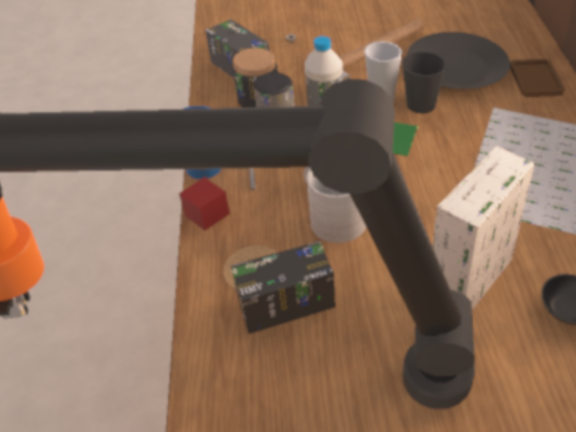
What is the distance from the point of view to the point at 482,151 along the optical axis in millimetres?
1184

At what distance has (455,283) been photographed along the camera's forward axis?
88.0cm

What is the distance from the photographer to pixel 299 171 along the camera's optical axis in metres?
1.18

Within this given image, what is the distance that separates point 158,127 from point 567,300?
0.65 metres

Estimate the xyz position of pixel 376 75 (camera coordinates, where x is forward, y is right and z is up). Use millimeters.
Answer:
(1239, 166, 264)

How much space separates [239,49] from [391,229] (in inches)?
31.02

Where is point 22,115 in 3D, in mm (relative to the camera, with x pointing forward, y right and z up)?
(655, -236, 92)

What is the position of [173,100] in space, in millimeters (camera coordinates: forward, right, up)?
(2642, -427, 439)

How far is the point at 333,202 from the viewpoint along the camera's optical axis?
994 millimetres

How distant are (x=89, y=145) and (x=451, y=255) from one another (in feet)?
1.51

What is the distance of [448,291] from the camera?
0.73 meters

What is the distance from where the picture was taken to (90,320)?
1.95 m

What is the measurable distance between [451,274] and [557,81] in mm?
653

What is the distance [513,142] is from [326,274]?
20.20 inches

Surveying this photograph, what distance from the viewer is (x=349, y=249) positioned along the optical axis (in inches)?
41.12

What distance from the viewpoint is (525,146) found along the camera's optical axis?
3.886ft

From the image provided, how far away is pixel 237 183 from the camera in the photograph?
3.844ft
